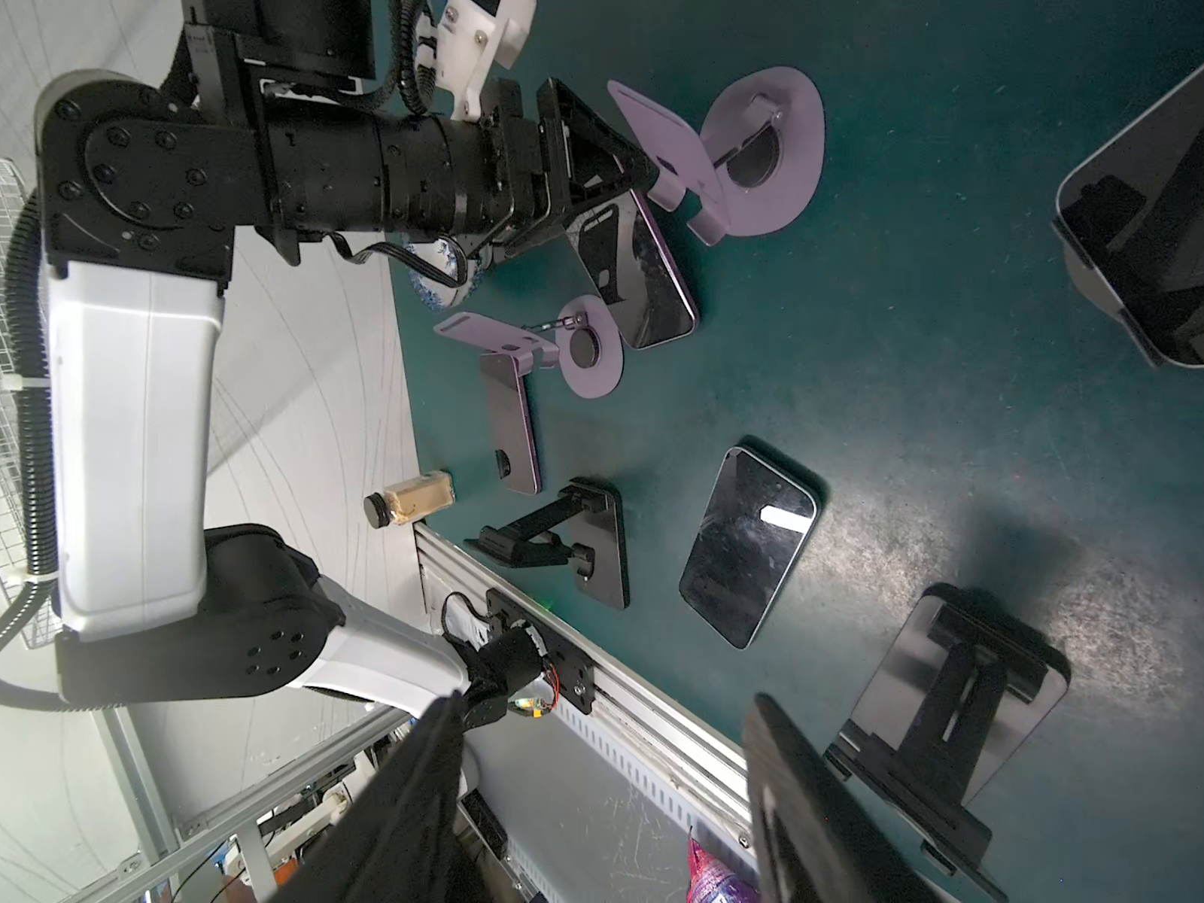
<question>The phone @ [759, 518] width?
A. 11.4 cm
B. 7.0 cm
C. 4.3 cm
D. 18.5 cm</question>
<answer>B</answer>
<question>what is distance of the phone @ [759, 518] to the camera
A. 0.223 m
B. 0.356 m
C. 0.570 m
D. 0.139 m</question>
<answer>B</answer>
